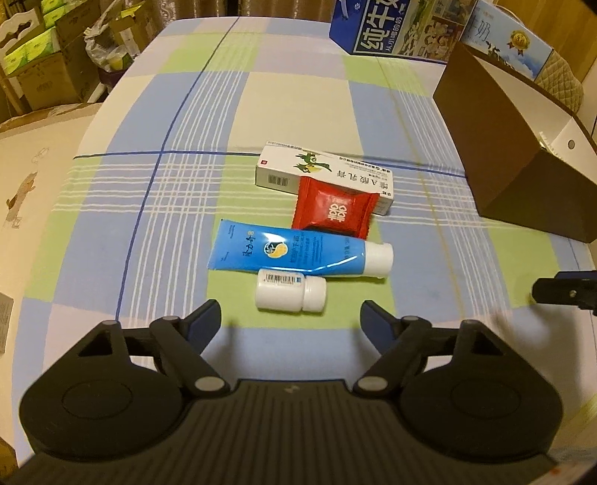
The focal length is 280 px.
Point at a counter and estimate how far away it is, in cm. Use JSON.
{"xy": [306, 93], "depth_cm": 33.5}
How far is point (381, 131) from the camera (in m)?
0.315
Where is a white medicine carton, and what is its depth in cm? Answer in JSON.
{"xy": [320, 175], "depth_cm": 23.7}
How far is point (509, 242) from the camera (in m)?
0.259
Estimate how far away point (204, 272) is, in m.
0.209
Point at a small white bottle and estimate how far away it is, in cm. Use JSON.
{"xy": [289, 294], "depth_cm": 18.2}
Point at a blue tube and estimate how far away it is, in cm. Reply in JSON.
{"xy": [294, 254], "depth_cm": 21.2}
